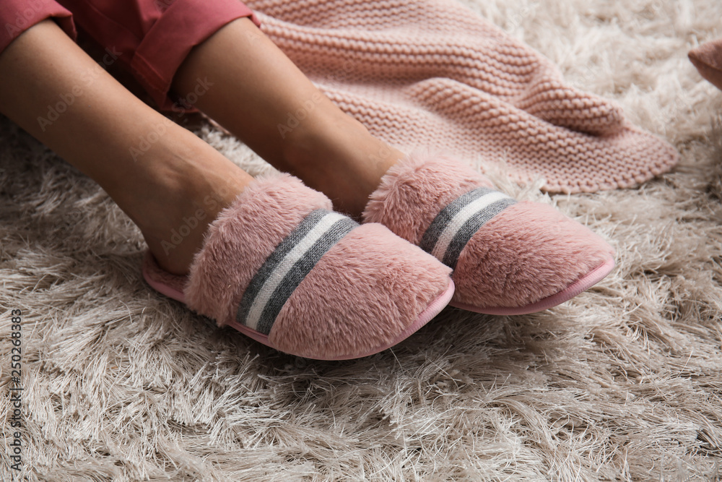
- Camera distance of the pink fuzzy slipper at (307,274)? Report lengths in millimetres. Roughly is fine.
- About 490 mm.
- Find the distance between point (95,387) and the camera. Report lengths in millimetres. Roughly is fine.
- About 504 mm.
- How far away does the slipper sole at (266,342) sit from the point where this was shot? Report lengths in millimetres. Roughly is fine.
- About 506 mm.
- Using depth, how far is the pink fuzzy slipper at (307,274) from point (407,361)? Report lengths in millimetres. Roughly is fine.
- About 110 mm.
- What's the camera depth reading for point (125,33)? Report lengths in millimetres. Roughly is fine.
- About 582 mm.
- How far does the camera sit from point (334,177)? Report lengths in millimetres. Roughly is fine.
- About 568 mm.
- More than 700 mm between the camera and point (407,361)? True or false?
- False.
